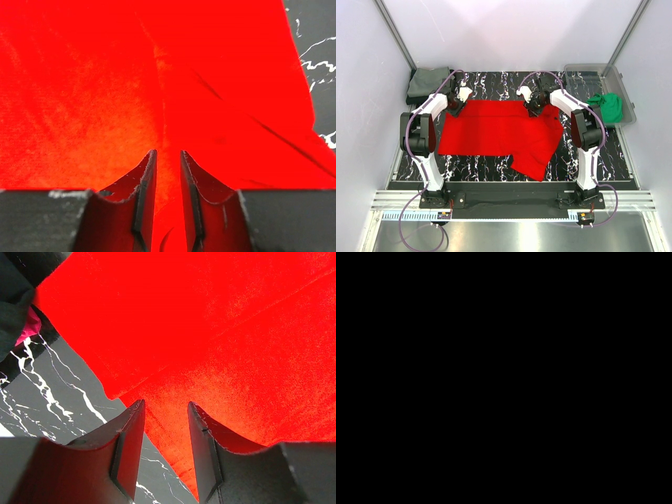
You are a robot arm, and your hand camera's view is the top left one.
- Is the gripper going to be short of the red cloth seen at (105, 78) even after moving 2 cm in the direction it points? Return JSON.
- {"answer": true}
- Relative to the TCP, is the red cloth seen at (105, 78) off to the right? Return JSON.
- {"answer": false}
